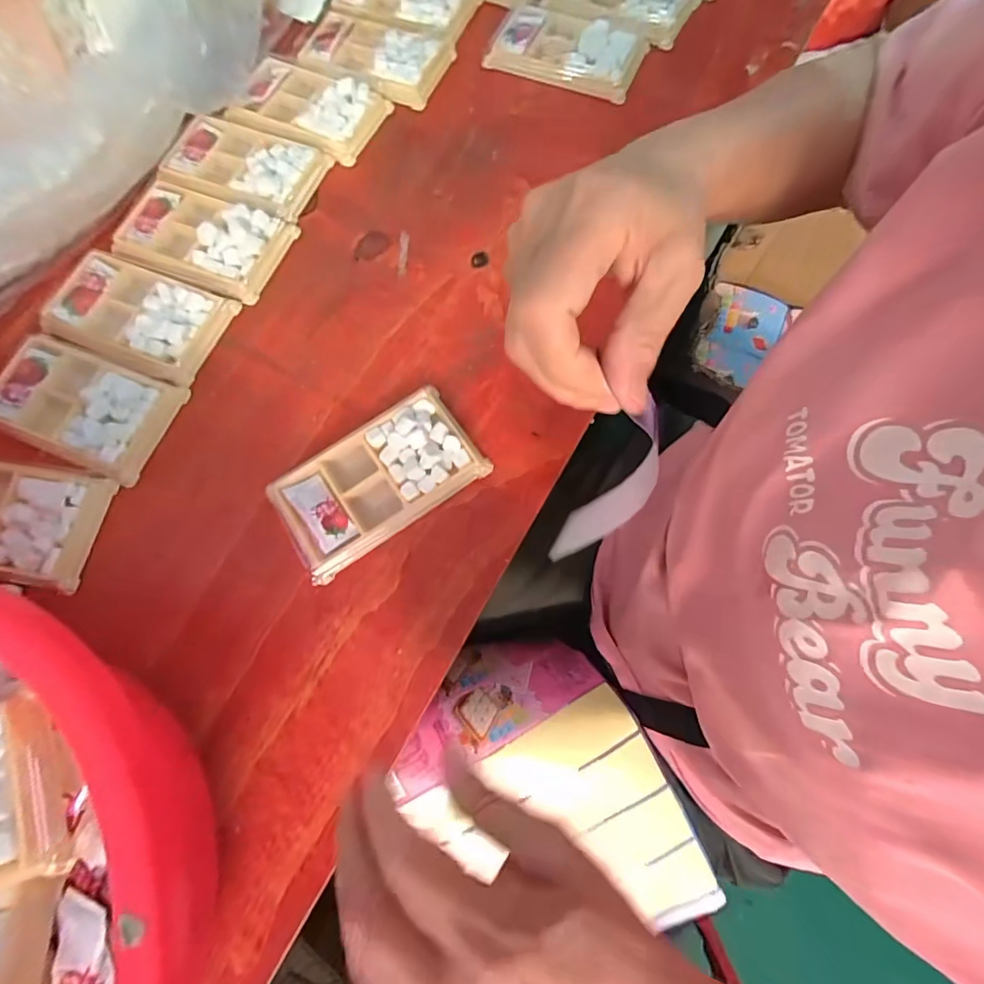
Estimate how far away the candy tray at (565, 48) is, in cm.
43.1
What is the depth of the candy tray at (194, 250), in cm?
37.6
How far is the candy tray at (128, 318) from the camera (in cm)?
35.8
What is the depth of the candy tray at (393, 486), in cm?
32.1
